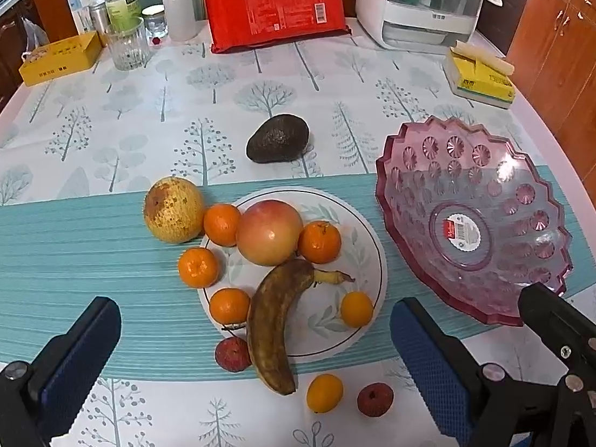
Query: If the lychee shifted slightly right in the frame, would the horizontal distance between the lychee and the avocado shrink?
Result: No.
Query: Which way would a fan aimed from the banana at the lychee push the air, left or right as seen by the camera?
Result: Right.
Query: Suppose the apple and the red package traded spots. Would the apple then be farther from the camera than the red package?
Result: Yes.
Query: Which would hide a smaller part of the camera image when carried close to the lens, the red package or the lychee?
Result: The lychee.
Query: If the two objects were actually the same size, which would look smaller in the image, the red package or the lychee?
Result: The red package.
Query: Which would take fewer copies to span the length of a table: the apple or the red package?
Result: The red package.
